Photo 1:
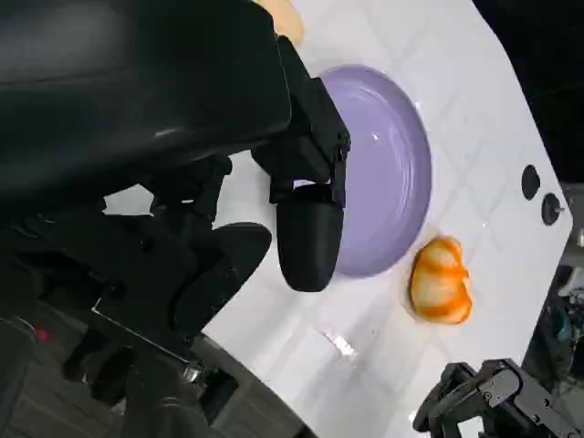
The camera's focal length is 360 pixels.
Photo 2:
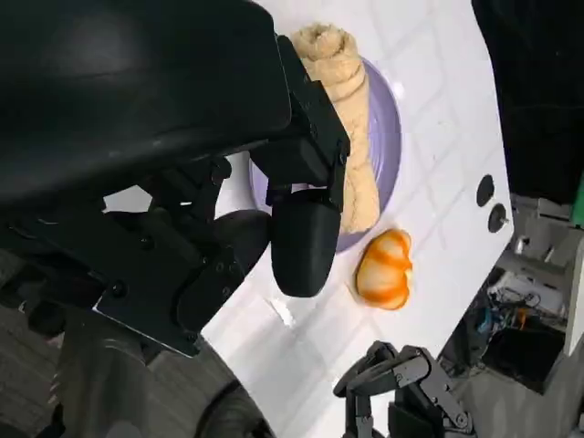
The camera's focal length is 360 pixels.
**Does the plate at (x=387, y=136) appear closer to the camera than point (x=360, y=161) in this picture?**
nope

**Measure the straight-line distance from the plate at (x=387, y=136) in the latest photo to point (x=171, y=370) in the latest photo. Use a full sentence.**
The plate at (x=387, y=136) in the latest photo and point (x=171, y=370) in the latest photo are 911 millimeters apart.

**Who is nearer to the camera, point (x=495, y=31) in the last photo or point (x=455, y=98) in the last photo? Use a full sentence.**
From the camera's viewpoint, the closer of point (x=495, y=31) in the last photo and point (x=455, y=98) in the last photo is point (x=455, y=98) in the last photo.

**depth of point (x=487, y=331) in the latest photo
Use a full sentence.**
Point (x=487, y=331) in the latest photo lies at roughly 1166 millimeters from the camera.

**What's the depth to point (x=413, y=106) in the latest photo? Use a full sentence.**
The camera depth at point (x=413, y=106) in the latest photo is 447 millimeters.

